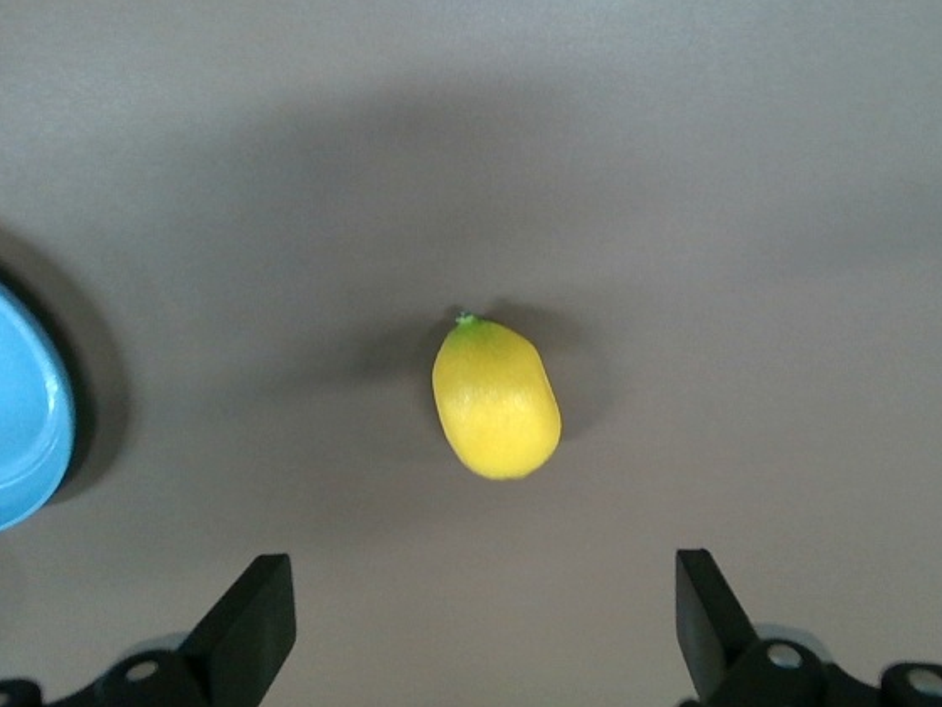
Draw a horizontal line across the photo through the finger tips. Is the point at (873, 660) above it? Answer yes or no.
No.
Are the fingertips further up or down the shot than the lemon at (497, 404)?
The fingertips are further down in the shot.
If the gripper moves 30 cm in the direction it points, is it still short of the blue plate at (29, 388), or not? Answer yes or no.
no
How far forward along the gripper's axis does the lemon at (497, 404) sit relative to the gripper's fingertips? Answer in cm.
Still 15.2 cm.
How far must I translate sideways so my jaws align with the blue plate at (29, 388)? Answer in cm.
From here, 27.0 cm left.
